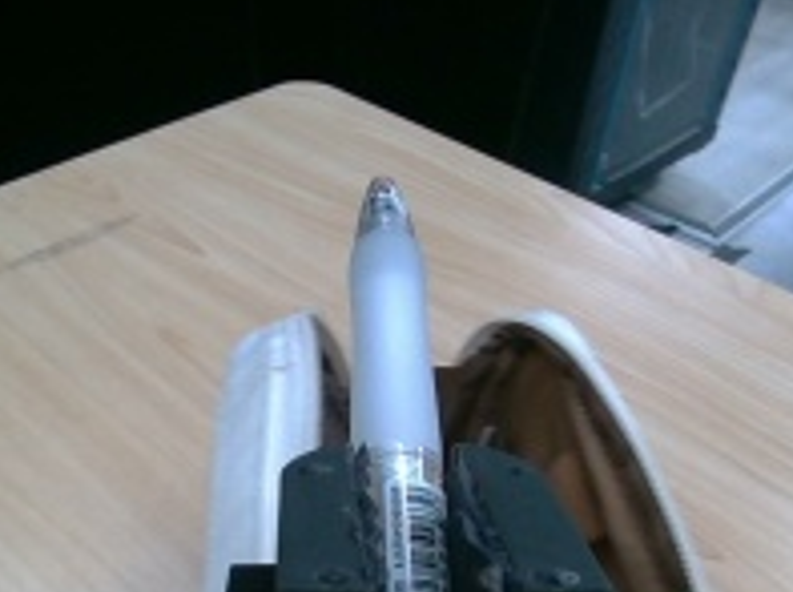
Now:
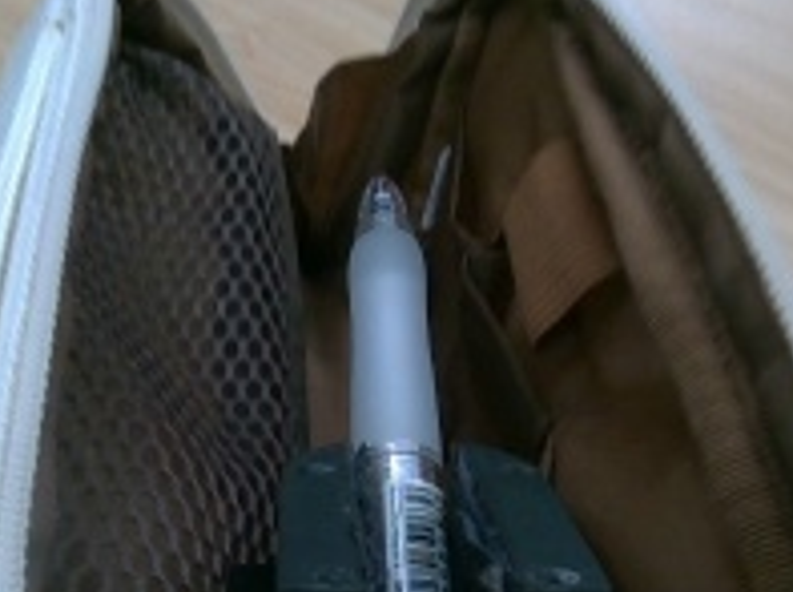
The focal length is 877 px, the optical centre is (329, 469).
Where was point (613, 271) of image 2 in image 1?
[602, 536]
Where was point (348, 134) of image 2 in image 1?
hidden
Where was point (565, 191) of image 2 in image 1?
[573, 486]
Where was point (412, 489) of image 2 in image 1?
moved
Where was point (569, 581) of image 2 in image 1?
on the gripper
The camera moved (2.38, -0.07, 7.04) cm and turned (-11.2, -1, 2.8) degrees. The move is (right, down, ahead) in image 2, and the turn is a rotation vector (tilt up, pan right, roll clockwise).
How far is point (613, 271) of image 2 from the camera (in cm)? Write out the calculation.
Match in image 1: (602, 536)
Lens distortion: small
Without the rotation = (602, 536) rotated by (11.2, 1, -2.8) degrees = (619, 350)
Disparity in y = 350 − 271 = 79 px
Pixels from centre = 350 − 469 = -119 px
Depth = (focal length × move down − pixels from centre × move ahead) ÷ disparity = (877 × (-0.07) − (-119) × 7.04) ÷ 79 = (-61.39 − (-837.76)) ÷ 79 = 776.37 ÷ 79 = 9.8 cm
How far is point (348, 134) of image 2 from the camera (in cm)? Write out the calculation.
Match in image 1: hidden, so can't triangulate
Depth by eye ≈ 18.4 cm
